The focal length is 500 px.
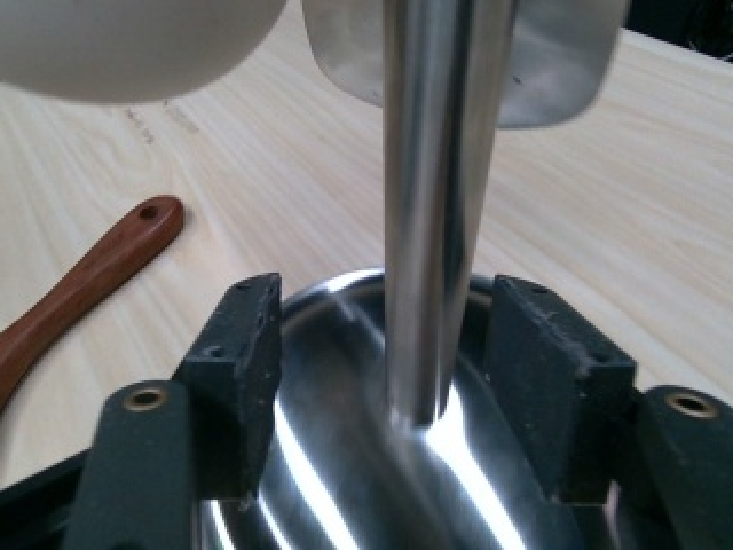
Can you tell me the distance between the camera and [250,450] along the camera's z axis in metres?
0.073

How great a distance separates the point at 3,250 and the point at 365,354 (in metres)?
0.189

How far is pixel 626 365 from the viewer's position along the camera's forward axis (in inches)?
2.78

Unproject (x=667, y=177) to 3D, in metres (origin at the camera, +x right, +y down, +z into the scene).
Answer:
(0.151, -0.049, 0.259)

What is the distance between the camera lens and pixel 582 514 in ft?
0.430

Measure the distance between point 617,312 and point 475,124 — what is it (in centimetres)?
15.0

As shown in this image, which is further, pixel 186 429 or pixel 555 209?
pixel 555 209

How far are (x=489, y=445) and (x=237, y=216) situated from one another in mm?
158

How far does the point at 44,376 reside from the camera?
0.184m

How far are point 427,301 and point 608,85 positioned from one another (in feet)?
0.964

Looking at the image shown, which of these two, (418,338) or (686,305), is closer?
(418,338)

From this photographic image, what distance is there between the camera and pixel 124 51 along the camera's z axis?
92 millimetres

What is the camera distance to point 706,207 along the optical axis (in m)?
0.242

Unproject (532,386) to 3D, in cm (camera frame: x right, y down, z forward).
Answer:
(2.8, 1.9, 8.6)

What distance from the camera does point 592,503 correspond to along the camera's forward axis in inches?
3.05

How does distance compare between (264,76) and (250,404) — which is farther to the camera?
(264,76)

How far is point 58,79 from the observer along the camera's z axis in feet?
0.309

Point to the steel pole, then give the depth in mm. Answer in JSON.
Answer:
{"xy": [436, 207], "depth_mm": 87}
